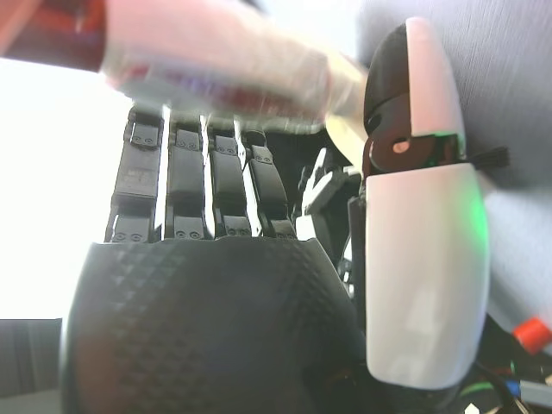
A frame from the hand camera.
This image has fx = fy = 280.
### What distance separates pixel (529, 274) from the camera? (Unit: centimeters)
22.6

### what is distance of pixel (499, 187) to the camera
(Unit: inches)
7.0

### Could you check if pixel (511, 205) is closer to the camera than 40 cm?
Yes

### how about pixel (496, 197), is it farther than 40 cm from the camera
No

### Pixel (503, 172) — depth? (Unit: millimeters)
163

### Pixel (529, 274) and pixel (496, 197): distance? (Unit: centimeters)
9.4

